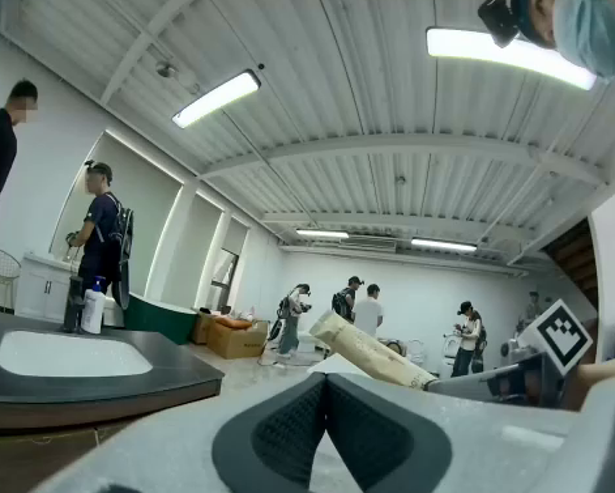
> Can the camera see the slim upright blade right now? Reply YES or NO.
NO
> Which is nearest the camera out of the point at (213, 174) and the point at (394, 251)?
point at (213, 174)
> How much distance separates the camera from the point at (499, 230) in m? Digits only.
2.55
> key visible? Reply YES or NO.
NO
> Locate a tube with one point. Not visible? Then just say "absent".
(371, 352)
